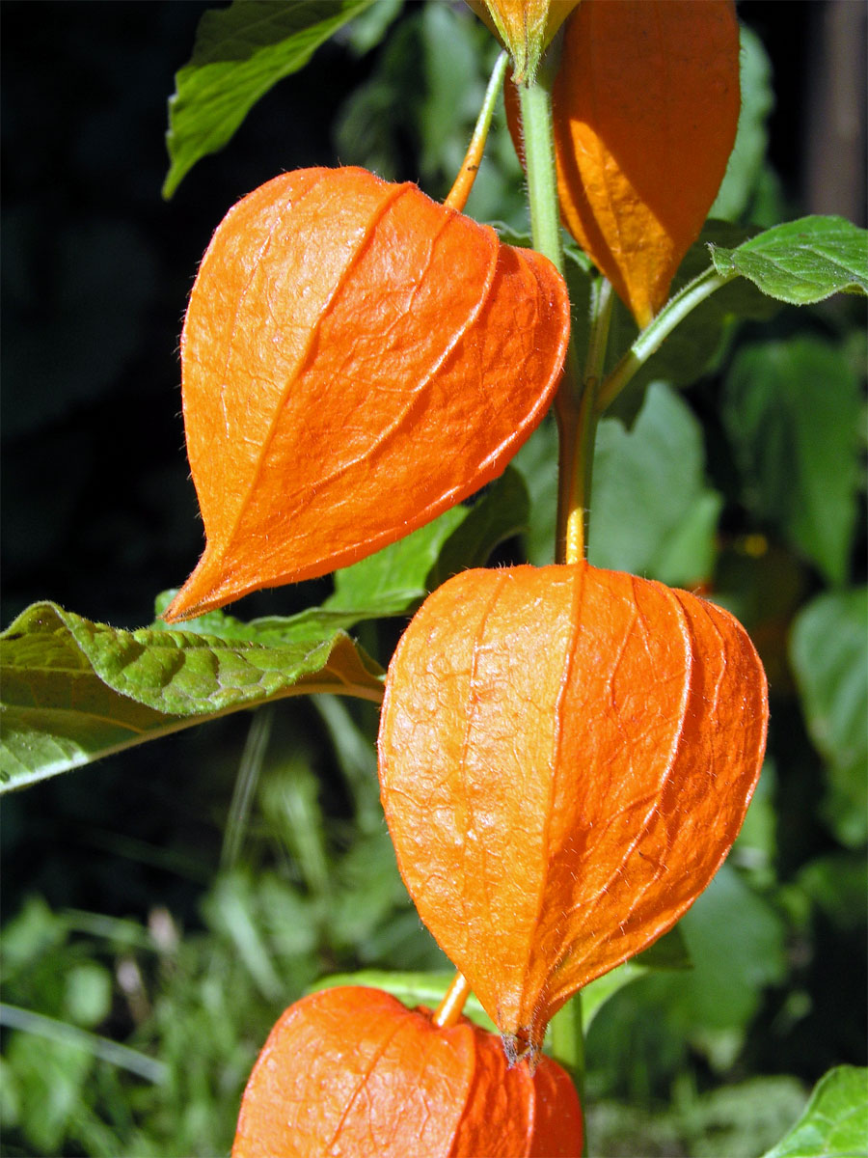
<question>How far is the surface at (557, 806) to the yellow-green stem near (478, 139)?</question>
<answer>3.3 in</answer>
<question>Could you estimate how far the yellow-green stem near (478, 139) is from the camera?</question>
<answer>8.2 in</answer>
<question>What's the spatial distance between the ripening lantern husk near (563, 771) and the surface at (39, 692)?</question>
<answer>2.5 in</answer>
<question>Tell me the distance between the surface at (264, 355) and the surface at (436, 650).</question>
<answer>1.5 in</answer>
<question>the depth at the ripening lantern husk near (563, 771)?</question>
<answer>6.9 in</answer>
